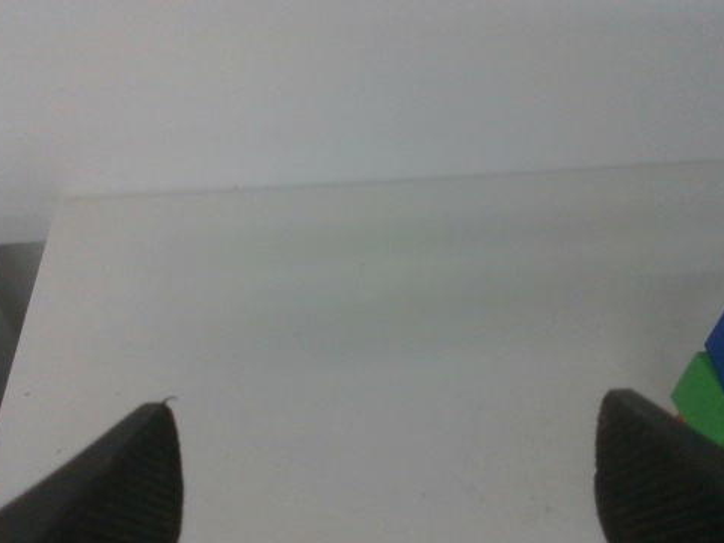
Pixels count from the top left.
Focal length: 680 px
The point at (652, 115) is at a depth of 68.6cm.
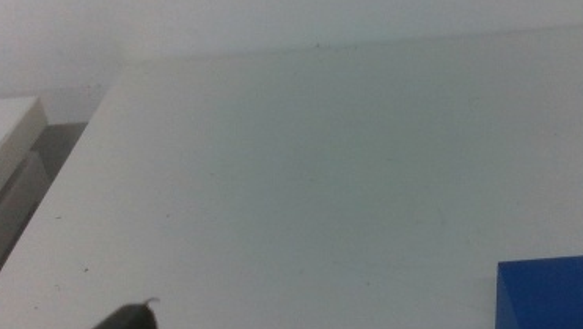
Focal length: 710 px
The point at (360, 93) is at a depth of 54.6cm.
